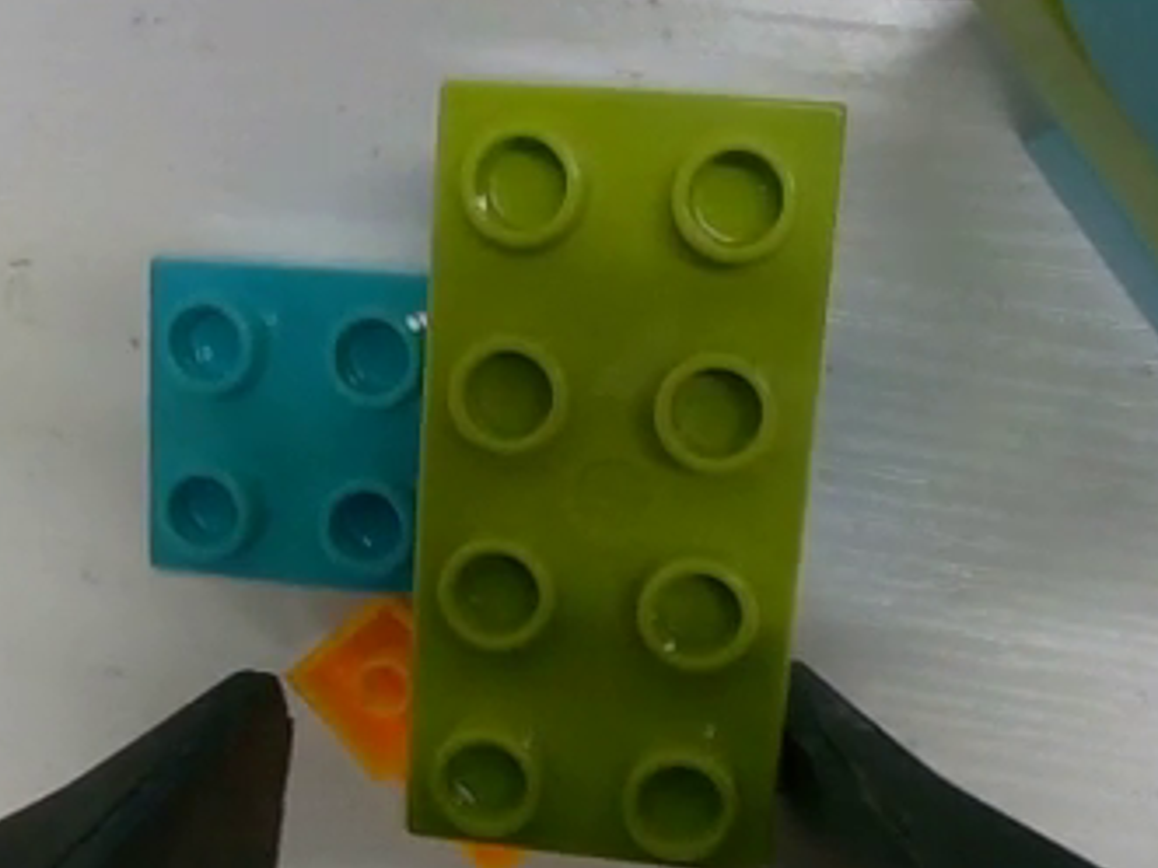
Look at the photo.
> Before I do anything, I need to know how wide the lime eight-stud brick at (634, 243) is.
30 millimetres
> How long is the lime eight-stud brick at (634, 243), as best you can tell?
62 millimetres
